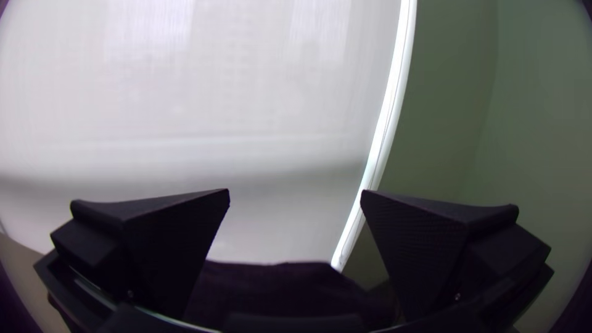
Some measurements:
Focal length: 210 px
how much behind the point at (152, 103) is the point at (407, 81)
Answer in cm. 17.2 cm
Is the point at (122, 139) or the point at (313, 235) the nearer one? The point at (122, 139)
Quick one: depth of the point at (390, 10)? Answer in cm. 35.4 cm
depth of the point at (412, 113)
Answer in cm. 43.8 cm
